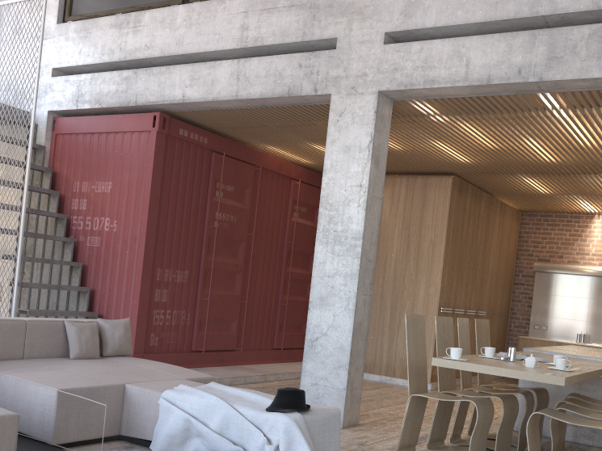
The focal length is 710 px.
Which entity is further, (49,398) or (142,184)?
(142,184)

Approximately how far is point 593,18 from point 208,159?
198 inches

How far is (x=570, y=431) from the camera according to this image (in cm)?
714

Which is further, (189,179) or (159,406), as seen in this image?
(189,179)

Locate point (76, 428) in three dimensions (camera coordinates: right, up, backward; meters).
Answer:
(-1.59, -1.44, -4.94)

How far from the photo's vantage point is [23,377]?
200 inches

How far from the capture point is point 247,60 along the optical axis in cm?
784

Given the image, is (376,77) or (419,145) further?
(419,145)

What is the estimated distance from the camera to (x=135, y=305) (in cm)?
844

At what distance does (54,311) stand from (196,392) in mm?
3754

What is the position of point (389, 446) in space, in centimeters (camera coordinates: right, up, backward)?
(78, -194, -605)

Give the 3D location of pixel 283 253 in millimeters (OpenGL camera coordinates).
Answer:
(-273, -436, -10965)

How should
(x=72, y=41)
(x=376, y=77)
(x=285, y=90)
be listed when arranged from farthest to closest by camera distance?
(x=72, y=41) > (x=285, y=90) > (x=376, y=77)

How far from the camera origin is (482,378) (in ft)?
22.9

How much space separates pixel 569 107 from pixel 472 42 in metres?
1.14

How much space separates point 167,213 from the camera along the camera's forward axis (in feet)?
29.0

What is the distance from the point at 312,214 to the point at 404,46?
5048mm

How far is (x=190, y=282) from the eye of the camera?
920cm

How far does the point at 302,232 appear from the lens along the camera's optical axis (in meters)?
11.3

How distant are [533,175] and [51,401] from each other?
761cm

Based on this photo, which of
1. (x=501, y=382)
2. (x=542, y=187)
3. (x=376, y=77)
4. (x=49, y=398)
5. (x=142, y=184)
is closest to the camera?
(x=49, y=398)

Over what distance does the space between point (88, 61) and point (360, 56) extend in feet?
12.9

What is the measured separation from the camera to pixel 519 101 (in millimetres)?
6728
